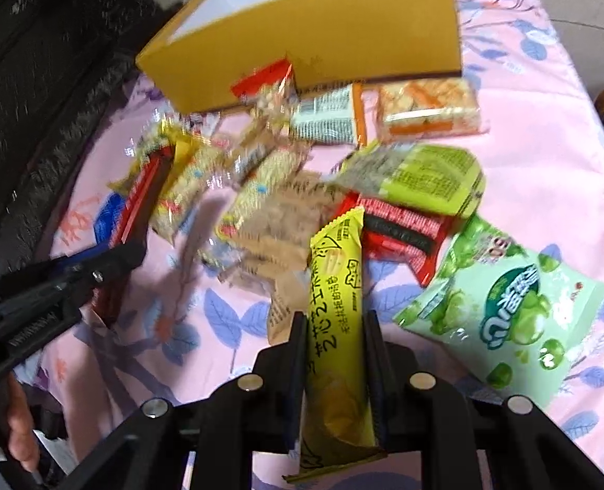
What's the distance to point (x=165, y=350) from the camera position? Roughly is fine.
~25cm
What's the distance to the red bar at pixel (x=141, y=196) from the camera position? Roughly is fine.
~18cm
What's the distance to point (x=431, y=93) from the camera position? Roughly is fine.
~22cm
